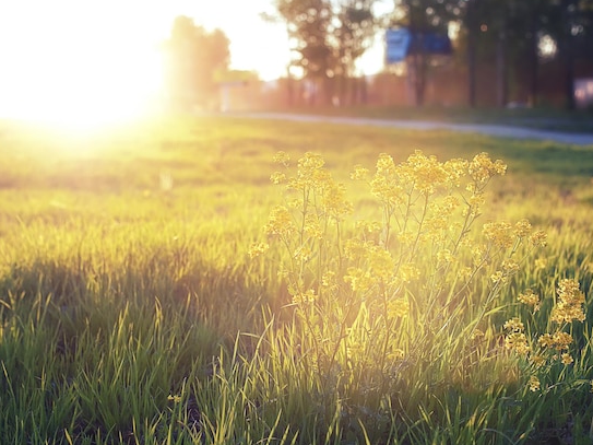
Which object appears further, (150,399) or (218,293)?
(218,293)

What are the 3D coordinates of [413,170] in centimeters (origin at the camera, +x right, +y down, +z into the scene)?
(32, -15, 186)

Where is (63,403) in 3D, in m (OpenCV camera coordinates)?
(-0.71, 0.55, 2.05)

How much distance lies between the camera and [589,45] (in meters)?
42.0

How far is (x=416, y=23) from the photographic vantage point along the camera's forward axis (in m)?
38.5

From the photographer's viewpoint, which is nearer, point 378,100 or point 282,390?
point 282,390

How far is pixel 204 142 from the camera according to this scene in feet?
53.1

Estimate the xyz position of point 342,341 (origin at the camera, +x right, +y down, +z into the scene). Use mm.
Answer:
(151, 391, 2199)

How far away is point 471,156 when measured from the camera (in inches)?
470

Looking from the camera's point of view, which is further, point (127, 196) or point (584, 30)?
point (584, 30)

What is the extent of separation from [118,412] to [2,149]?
43.1 ft

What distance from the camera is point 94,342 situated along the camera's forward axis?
261cm

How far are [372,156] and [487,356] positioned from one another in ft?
35.3

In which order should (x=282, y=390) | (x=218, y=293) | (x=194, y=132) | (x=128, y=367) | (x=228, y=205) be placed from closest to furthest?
(x=282, y=390) < (x=128, y=367) < (x=218, y=293) < (x=228, y=205) < (x=194, y=132)

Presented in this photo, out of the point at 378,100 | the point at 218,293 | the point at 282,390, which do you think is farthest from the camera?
the point at 378,100

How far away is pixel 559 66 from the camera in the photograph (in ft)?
142

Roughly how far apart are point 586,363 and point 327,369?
86 cm

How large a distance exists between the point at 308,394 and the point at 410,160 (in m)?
0.75

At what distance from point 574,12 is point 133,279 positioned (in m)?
33.1

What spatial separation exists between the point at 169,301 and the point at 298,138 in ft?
48.1

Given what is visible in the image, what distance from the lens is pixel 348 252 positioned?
1.76 m

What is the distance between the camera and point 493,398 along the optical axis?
205 cm

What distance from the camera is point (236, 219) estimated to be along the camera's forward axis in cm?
491
